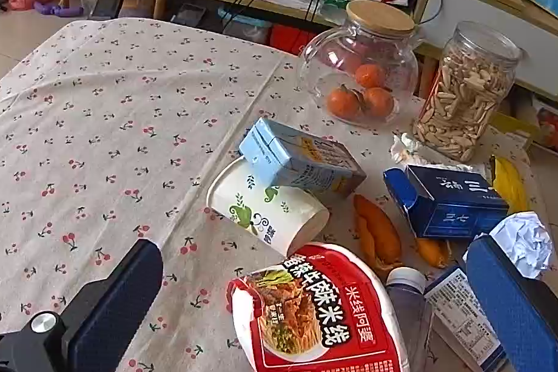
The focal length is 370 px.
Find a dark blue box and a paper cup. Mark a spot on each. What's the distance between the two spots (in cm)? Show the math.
Dark blue box: pixel (444, 204), depth: about 32.0 cm
Paper cup: pixel (286, 218), depth: about 29.0 cm
Difference in the image plane: about 14.0 cm
Depth difference = 32.0 - 29.0 = 3.0 cm
Straight-line distance = sqrt(difference in the image plane^2 + depth difference^2) = sqrt(14.0^2 + 3.0^2) = 14.3 cm
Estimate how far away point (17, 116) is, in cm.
34.3
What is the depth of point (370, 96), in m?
0.450
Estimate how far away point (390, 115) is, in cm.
47.4
